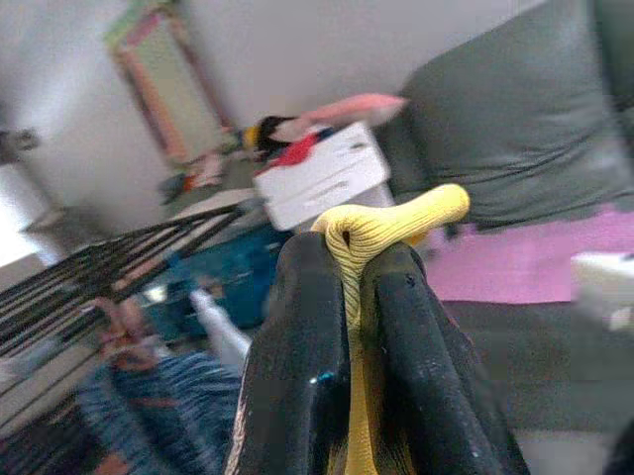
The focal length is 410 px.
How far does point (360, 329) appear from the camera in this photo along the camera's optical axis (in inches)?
3.13

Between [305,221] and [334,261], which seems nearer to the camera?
[334,261]

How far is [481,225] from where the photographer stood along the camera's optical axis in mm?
1101

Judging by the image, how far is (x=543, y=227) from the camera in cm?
93.3

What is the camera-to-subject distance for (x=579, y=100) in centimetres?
95.0

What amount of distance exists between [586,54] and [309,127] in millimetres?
726

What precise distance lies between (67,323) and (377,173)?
77.2 centimetres

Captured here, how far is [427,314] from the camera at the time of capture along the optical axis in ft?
0.213

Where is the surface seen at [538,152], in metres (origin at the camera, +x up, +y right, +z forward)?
(0.215, 0.556, 1.013)

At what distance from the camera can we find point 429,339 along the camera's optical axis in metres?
0.061

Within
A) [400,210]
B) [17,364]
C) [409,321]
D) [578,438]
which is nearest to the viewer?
[409,321]

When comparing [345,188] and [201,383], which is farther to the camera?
[345,188]

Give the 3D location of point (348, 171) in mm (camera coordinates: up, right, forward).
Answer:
(176, 75, 1073)

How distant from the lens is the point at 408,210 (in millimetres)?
85

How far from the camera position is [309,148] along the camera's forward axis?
3.640 feet

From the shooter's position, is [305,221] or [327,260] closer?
[327,260]

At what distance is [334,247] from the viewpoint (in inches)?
3.22

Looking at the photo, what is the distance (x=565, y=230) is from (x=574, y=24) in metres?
0.480

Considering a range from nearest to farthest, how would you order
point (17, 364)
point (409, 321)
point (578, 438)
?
point (409, 321), point (17, 364), point (578, 438)

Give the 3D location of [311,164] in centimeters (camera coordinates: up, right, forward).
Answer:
(20.0, -2.4, 110.5)

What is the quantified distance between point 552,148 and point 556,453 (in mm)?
720

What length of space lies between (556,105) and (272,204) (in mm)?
760
